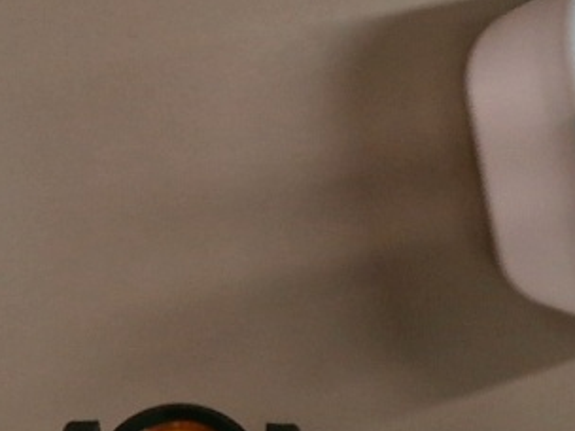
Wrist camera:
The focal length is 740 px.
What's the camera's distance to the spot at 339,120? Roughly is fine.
Roughly 46 centimetres from the viewpoint.
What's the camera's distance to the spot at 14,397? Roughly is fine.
Roughly 40 centimetres from the viewpoint.
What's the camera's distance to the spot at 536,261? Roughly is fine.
Roughly 45 centimetres from the viewpoint.
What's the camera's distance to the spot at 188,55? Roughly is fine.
Roughly 43 centimetres from the viewpoint.
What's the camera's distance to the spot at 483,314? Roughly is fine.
Roughly 50 centimetres from the viewpoint.
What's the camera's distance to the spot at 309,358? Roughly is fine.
Roughly 46 centimetres from the viewpoint.
